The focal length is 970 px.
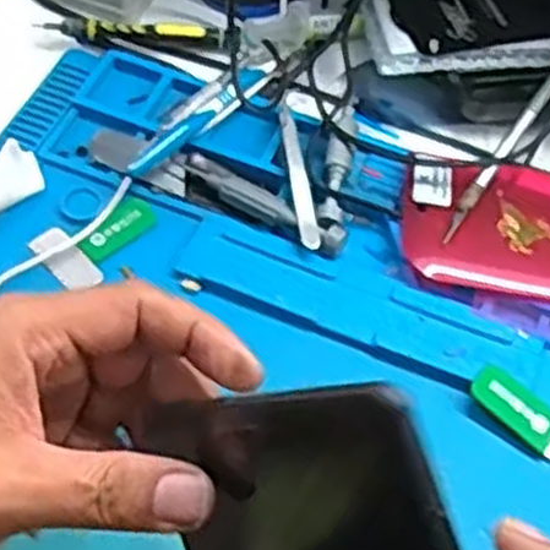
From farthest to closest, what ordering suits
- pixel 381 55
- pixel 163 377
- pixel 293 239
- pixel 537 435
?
pixel 381 55 > pixel 293 239 > pixel 537 435 > pixel 163 377

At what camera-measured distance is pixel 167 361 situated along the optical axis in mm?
350

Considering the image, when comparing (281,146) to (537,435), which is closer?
(537,435)

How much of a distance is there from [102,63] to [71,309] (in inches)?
12.06

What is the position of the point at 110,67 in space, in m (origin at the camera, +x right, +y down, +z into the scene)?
(-0.102, -0.129, 0.593)

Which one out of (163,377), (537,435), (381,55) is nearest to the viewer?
(163,377)

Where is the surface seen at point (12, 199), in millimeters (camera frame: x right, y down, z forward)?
(-145, -42, 528)

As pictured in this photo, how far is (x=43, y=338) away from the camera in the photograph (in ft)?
1.05

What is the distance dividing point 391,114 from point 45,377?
1.119 feet

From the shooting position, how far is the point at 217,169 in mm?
545

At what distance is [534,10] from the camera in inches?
24.15

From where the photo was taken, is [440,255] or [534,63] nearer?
[440,255]

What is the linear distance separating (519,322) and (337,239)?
0.338 feet

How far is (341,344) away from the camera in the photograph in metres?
0.49

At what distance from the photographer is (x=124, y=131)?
22.38 inches

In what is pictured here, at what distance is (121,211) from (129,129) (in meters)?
0.06

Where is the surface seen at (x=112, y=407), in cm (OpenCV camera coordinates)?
(-6.3, 5.1, 37.3)

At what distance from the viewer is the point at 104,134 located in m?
0.56

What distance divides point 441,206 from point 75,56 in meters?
0.25

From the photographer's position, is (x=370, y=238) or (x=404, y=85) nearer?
(x=370, y=238)

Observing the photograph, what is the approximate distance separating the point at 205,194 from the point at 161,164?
1.44 inches

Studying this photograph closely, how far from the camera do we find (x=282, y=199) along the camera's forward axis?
534 millimetres

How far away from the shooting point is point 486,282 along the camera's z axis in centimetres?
50.8
